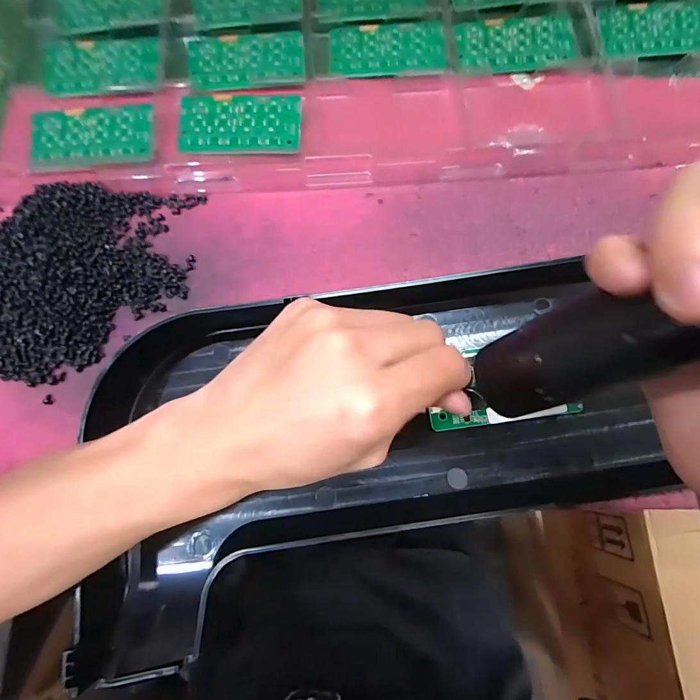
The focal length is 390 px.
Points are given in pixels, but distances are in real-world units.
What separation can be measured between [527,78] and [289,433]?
0.35m

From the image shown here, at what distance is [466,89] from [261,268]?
220 mm

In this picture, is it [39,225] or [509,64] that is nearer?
[39,225]

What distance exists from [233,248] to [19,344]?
153mm

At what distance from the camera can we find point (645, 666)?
46.1 centimetres

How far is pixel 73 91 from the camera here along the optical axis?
31.4 centimetres

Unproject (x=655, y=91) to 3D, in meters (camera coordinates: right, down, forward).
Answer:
(0.234, -0.198, 0.299)

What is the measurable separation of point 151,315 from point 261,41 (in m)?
0.24

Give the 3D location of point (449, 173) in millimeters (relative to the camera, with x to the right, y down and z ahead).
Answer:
(76, -134, 298)

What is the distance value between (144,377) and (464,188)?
26.1 centimetres

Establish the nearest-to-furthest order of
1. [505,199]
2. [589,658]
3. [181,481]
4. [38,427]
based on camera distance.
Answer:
[181,481], [38,427], [505,199], [589,658]

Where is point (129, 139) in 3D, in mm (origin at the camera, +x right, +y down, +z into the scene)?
(-166, -158, 296)

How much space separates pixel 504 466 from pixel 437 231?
0.17 metres

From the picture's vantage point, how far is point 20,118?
308 millimetres

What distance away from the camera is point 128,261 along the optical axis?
0.28 meters

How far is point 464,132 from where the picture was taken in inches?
12.06

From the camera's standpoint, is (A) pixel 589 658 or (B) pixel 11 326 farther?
(A) pixel 589 658

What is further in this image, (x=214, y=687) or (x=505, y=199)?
(x=214, y=687)

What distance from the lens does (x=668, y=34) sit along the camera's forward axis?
321 mm

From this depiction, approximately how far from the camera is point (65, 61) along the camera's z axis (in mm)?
319

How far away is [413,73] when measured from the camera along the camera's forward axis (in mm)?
318

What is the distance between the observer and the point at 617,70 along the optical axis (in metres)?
0.31

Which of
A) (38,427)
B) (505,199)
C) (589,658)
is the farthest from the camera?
(589,658)
